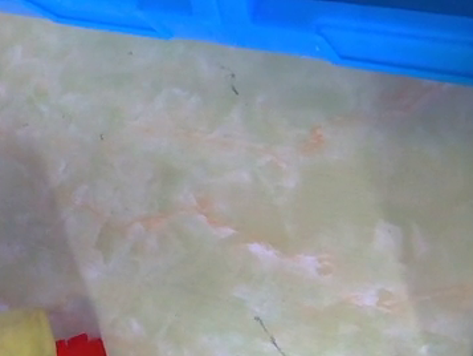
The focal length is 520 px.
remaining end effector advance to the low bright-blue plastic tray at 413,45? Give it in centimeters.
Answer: 11.8 centimeters
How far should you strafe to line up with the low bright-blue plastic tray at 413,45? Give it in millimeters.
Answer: right by 46 millimeters
